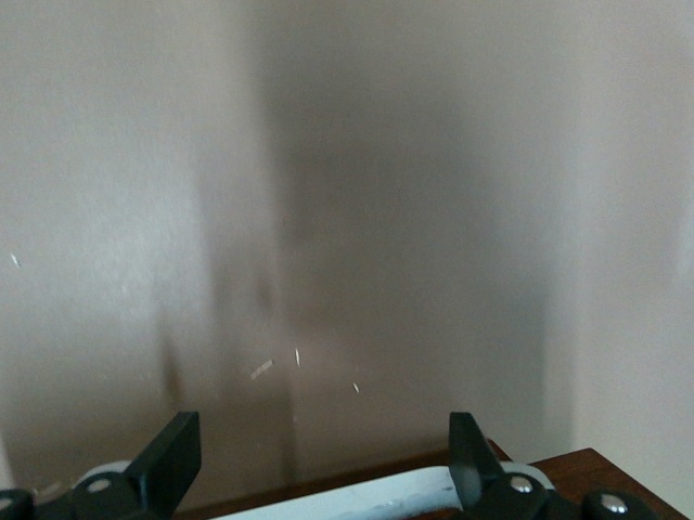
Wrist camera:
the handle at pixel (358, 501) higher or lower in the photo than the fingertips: lower
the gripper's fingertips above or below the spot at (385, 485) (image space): above
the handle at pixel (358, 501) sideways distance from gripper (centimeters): right 1.3
